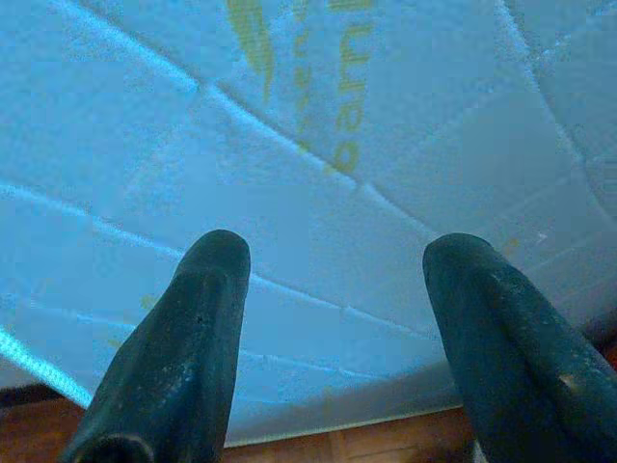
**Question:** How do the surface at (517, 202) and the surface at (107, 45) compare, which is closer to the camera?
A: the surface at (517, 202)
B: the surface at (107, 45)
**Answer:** B

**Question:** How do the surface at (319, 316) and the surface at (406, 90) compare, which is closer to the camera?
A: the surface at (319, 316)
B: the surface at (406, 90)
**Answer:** B

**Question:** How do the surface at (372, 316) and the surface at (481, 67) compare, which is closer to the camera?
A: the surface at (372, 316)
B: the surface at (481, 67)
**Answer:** B

